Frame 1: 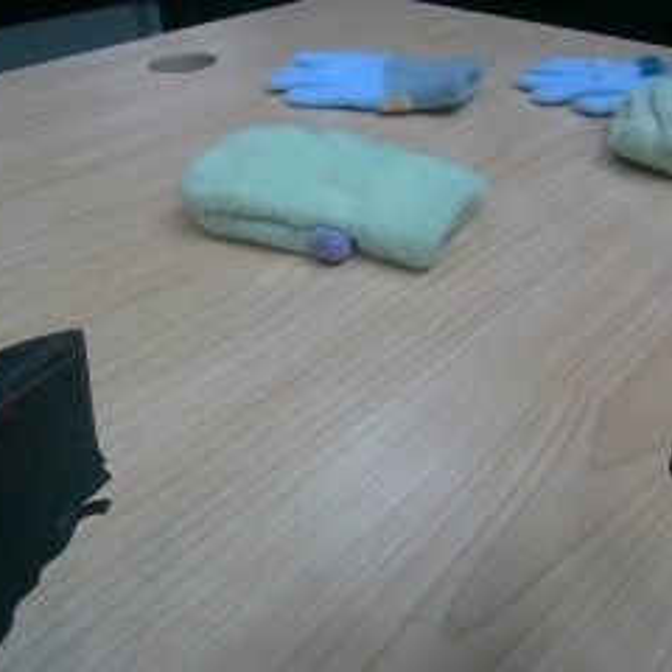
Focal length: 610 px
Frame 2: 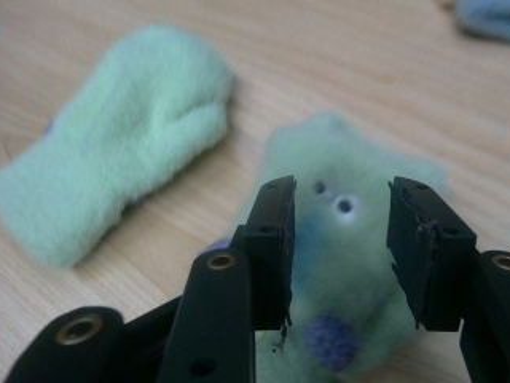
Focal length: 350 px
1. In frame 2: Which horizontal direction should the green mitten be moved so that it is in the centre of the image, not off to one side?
right
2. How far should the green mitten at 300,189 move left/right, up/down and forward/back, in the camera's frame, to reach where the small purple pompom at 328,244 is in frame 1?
1.1 cm to the right, then 2.4 cm down, then 1.1 cm back
